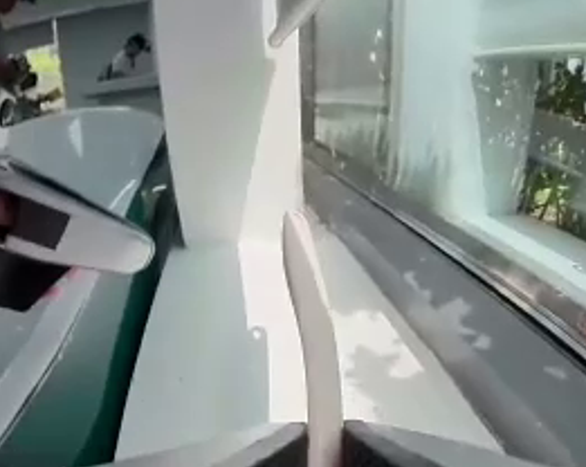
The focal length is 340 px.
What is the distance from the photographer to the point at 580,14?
0.293 metres

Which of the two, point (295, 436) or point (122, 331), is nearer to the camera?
point (295, 436)

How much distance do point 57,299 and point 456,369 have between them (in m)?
0.334

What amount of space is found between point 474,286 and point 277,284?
24.7cm

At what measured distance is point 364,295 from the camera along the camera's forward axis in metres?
0.410

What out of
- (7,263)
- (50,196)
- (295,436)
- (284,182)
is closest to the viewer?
(295,436)

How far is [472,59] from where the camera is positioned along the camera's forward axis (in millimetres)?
508

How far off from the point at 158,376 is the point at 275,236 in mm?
338

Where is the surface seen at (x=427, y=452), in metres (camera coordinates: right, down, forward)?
(0.033, 0.055, 0.072)

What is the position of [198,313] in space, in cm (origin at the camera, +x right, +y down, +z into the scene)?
(-11.3, 9.4, 39.5)

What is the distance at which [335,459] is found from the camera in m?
0.095

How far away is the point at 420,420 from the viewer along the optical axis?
232mm

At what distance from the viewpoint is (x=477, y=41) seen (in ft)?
1.598

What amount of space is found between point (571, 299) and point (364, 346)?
209 mm

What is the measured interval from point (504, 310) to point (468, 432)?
11.7 centimetres

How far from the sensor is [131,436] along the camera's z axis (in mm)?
234

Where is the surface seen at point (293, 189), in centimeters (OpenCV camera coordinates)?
(0.0, -7.4, 57.2)

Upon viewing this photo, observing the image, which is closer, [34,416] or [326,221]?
[34,416]

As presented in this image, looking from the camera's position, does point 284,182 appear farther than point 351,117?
No

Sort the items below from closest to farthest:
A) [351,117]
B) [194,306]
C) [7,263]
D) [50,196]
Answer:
[50,196] → [7,263] → [194,306] → [351,117]

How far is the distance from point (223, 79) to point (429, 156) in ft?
1.399

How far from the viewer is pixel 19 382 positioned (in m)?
0.164

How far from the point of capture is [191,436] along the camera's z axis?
236 millimetres
